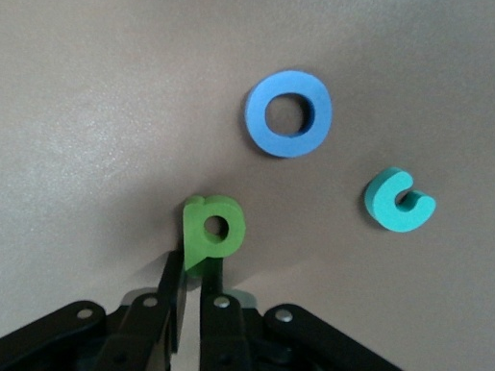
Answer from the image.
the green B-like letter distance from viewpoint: 15 cm
